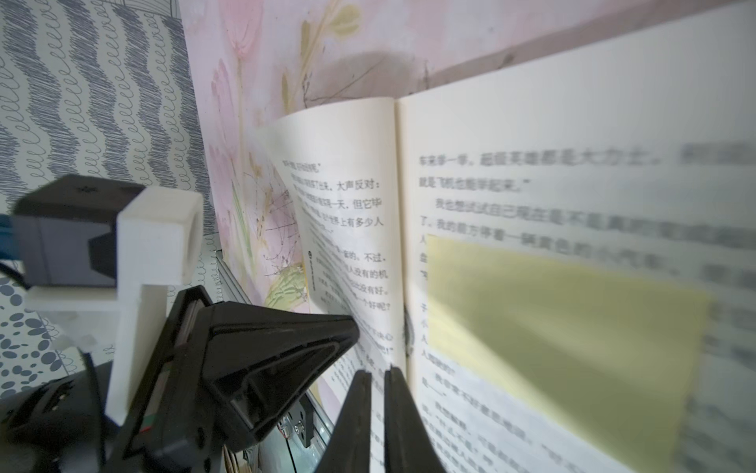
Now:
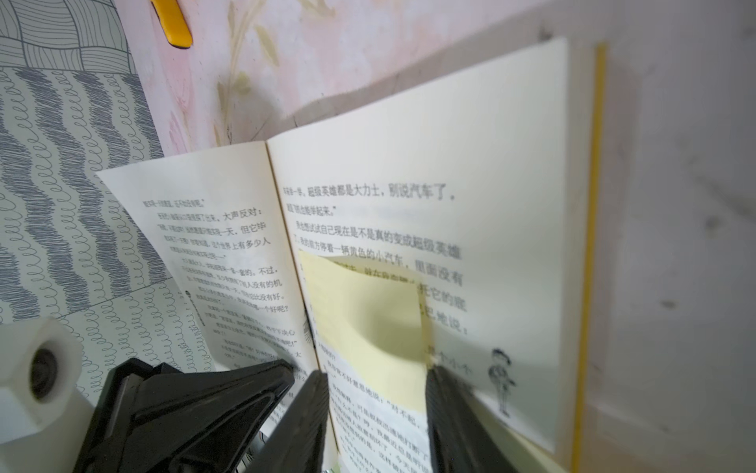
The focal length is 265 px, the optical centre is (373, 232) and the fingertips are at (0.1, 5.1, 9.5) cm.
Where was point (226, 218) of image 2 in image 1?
[339, 188]
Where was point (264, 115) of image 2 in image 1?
[371, 61]
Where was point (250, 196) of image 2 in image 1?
[371, 164]
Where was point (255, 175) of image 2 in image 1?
[380, 139]
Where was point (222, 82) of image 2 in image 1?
[310, 20]
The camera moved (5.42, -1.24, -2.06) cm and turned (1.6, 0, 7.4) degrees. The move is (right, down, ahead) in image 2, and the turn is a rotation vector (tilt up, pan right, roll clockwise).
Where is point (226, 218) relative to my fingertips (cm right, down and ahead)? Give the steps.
Match in image 1: (339, 188)
Lens distortion: small
Without the rotation = (339, 188) rotated by (-1.6, 0, -7.4) degrees = (334, 200)
Shift in x = 334 - 226 = 108 px
Pixels from centre = 334 - 373 = -39 px
Depth = (focal length × move right - pixels from centre × move ahead) / shift = (265 × 5.42 - (-39) × (-2.06)) / 108 = (1436.3 - 80.34) / 108 = 1355.96 / 108 = 12.6 cm
Right of the camera = (x - centre x) × depth / focal length = (226 - 373) × 12.6 / 265 = -7.0 cm
Down from the camera = (y - centre y) × depth / focal length = (218 - 232) × 12.6 / 265 = -0.7 cm
Offset = (right, down, depth) - fingertips = (-7.0, -0.7, 12.6) - (0.1, 5.1, 9.5) = (-7.1, -5.8, 3.1) cm
Between the fingers? no
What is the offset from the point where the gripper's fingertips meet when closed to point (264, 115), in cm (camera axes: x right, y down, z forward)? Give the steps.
Match in image 1: (371, 61)
Lens distortion: small
Without the rotation = (371, 61) rotated by (-1.6, 0, -7.4) degrees = (350, 73)
Shift in x = 350 - 264 = 86 px
Pixels from centre = 350 - 373 = -23 px
Depth = (focal length × move right - pixels from centre × move ahead) / shift = (265 × 5.42 - (-23) × (-2.06)) / 86 = (1436.3 - 47.38) / 86 = 1388.92 / 86 = 16.2 cm
Right of the camera ≈ -6.7 cm
Down from the camera ≈ -6.7 cm
Offset = (right, down, depth) - fingertips = (-6.7, -6.7, 16.2) - (0.1, 5.1, 9.5) = (-6.8, -11.8, 6.7) cm
Between the fingers? no
